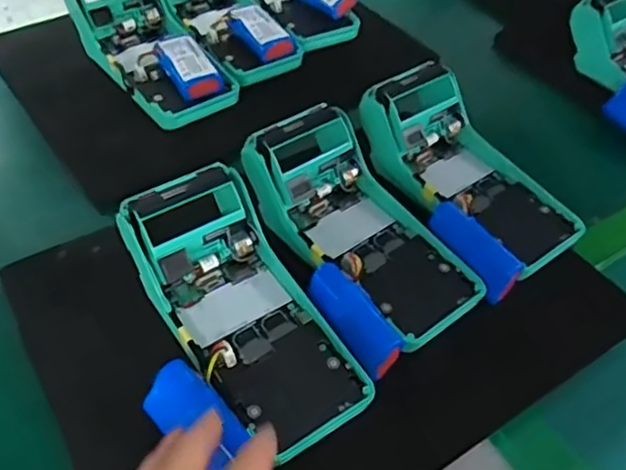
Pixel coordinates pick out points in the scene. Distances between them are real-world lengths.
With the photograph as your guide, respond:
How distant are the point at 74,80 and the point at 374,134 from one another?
0.902 feet

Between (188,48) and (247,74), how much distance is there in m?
0.05

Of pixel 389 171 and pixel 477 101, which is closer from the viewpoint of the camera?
pixel 389 171

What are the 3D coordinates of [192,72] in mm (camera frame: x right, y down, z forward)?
(-94, -128, 491)

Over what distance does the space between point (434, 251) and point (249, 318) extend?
0.427 ft

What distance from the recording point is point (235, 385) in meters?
0.34

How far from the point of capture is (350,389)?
1.132 ft

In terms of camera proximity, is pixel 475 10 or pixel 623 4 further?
pixel 475 10

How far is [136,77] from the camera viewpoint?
20.39 inches

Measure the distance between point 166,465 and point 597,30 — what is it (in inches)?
20.34

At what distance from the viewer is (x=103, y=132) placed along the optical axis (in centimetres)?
52.9

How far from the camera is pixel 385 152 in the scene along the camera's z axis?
0.46 m

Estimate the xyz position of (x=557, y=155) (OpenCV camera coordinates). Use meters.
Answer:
(0.216, -0.070, 0.553)

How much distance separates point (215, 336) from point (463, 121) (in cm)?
25.2

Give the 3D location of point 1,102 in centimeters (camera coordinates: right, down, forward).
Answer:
(-26.2, -11.1, 52.8)

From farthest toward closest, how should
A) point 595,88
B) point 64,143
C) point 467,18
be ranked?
point 467,18 > point 595,88 > point 64,143

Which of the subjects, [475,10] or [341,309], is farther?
[475,10]

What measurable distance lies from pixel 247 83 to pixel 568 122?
292 millimetres

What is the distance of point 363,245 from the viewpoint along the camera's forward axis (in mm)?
418

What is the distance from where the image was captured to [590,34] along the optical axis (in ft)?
1.85

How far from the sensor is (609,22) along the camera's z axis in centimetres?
54.9

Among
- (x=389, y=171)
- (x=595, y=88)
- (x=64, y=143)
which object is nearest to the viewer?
(x=389, y=171)

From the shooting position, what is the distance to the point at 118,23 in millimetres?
538
